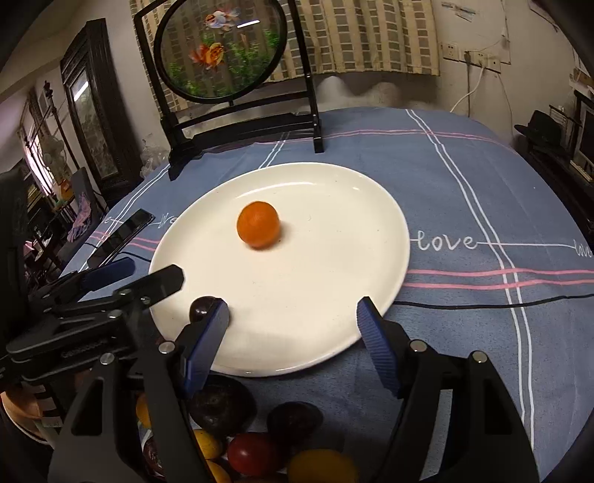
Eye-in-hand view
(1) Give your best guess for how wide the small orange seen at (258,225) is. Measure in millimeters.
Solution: 43
